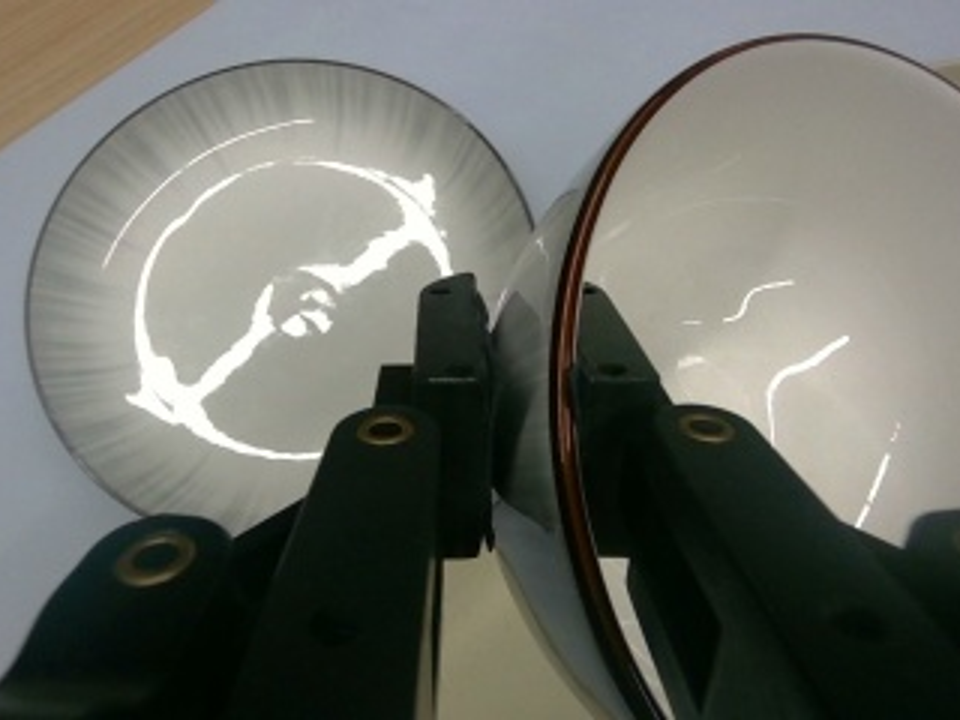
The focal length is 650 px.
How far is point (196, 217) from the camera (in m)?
0.257
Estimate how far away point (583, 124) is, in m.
0.282
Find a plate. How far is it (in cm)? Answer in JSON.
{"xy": [295, 190], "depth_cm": 26.2}
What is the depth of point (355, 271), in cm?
25.8
